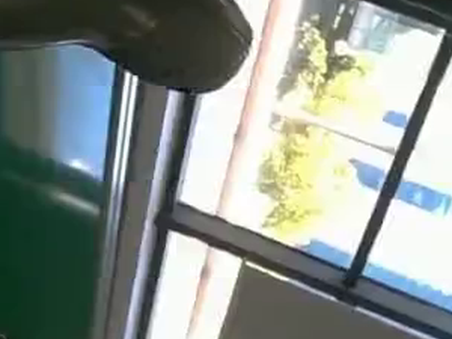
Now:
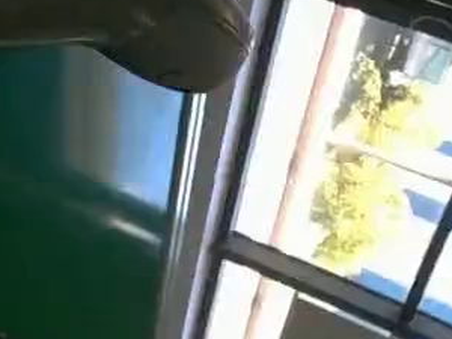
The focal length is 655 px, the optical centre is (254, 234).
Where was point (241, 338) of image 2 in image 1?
[191, 308]
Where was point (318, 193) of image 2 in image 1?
[266, 164]
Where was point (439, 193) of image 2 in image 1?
[381, 161]
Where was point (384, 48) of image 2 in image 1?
[329, 18]
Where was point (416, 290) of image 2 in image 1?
[360, 256]
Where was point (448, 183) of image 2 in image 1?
[389, 150]
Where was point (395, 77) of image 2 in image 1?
[340, 47]
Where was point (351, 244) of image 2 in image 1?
[299, 215]
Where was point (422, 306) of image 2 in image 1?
[367, 272]
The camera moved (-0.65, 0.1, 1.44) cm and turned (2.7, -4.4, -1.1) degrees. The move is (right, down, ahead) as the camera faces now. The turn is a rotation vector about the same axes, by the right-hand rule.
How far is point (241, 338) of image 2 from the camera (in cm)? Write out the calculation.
Match in image 1: (191, 308)
Lens distortion: small
With the camera's turn undone = (191, 308) rotated by (-2.7, 4.4, 1.1) degrees = (240, 338)
Parallax in x = 240 − 241 = -1 px, too small to triangulate
Depth by eye ≈ 364.8 cm
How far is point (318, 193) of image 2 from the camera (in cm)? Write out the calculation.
Match in image 1: (266, 164)
Lens distortion: small
With the camera's turn undone = (266, 164) rotated by (-2.7, 4.4, 1.1) degrees = (317, 196)
Parallax in y = 196 − 193 = 3 px, too small to triangulate
Depth by eye ≈ 321.2 cm
